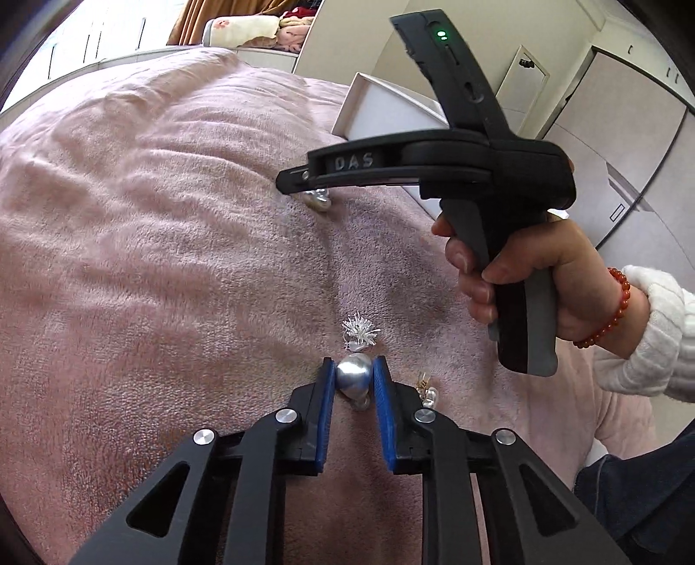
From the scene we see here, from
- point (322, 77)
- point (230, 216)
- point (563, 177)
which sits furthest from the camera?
point (322, 77)

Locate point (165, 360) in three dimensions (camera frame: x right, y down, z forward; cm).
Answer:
(-6.5, 2.1, 7.6)

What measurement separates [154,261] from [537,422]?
0.273 meters

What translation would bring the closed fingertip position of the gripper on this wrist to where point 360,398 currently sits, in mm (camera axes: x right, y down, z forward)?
(5, 9, -17)

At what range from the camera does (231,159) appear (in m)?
0.161

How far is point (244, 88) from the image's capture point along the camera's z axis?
0.274 metres

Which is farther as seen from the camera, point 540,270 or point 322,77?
point 322,77

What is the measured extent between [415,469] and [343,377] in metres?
0.056

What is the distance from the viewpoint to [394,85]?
0.925 ft

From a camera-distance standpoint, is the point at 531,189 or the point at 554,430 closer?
the point at 531,189

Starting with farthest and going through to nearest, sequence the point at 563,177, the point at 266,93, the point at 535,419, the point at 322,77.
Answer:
the point at 322,77
the point at 266,93
the point at 535,419
the point at 563,177

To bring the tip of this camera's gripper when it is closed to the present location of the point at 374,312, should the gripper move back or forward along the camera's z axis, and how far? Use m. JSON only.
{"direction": "forward", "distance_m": 0.020}

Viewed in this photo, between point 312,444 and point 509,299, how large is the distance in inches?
4.69

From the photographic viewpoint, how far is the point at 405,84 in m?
1.101

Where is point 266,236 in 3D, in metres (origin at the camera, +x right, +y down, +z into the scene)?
(-0.046, -0.035, 0.139)

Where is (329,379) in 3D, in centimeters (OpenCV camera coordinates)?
(-0.8, 3.1, 10.3)

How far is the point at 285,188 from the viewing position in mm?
166

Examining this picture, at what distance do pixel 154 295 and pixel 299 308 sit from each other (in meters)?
0.068

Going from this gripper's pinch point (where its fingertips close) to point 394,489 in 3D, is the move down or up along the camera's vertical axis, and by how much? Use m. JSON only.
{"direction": "down", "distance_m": 0.046}

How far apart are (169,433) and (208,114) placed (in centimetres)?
27.0

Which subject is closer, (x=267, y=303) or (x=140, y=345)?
(x=140, y=345)

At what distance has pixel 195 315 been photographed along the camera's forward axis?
9.3 cm

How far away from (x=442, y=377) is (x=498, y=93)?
6.423 ft

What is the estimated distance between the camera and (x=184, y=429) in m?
0.067

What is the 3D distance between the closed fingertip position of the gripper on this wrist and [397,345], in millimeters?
32

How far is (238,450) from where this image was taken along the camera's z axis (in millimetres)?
64

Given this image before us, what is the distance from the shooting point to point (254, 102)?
0.810 feet
